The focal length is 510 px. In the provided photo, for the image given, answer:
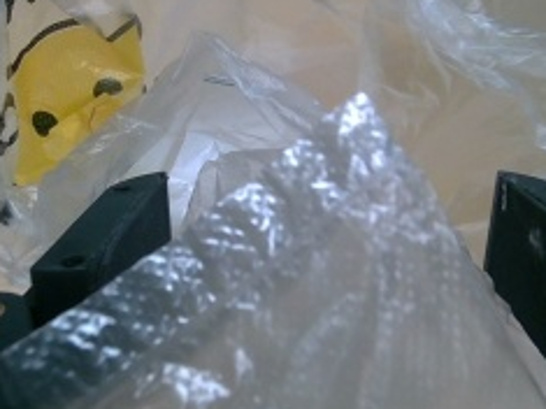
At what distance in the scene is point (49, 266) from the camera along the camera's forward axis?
2.64 inches

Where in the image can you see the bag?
(312,133)

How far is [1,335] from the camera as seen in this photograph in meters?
0.06

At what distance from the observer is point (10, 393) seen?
5.3 centimetres

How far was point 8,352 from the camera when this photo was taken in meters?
0.06

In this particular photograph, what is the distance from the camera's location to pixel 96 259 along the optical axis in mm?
69

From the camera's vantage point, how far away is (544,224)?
83 millimetres
